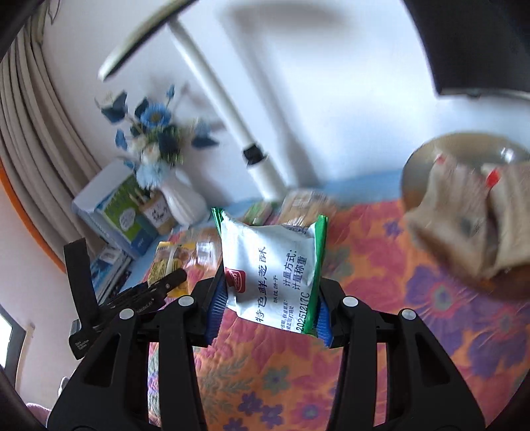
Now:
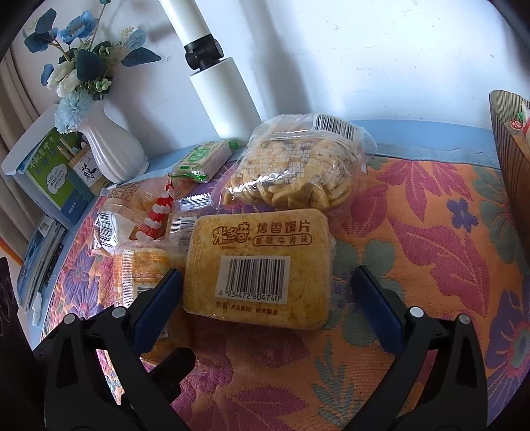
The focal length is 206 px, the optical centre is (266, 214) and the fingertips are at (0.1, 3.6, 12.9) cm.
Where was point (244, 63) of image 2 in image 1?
[274, 150]
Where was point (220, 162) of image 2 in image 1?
[267, 214]
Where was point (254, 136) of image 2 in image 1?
[285, 202]
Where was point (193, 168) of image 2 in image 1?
[253, 218]
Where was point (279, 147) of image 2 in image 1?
[296, 208]
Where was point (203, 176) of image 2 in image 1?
[259, 223]
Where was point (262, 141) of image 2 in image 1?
[289, 205]
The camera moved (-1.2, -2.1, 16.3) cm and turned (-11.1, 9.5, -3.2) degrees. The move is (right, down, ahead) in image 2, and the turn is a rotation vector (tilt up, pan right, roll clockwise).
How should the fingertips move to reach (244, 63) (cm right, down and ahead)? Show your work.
Match in image 1: (274, 150)
Lens distortion: too large to triangulate
Depth by eye ≈ 19.2 cm
Right of the camera ≈ -2.6 cm
Down from the camera ≈ -17.8 cm
From the fingertips = (right, down, depth) - fingertips = (-2.6, -17.8, 19.2) - (0.1, 3.6, 12.9) = (-2.7, -21.4, 6.3) cm
Between the fingers? no
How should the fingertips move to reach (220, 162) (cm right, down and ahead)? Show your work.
Match in image 1: (267, 214)
Lens distortion: too large to triangulate
Depth by eye ≈ 18.0 cm
Right of the camera ≈ -4.2 cm
Down from the camera ≈ -4.8 cm
From the fingertips = (right, down, depth) - fingertips = (-4.2, -4.8, 18.0) - (0.1, 3.6, 12.9) = (-4.3, -8.4, 5.1) cm
Between the fingers? no
